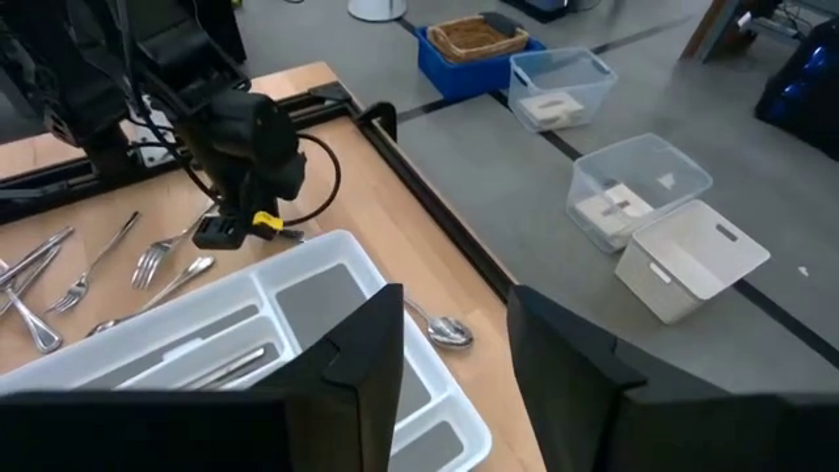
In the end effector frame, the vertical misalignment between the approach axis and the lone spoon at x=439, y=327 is 22 cm down.
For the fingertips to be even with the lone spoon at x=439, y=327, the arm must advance 34 cm.
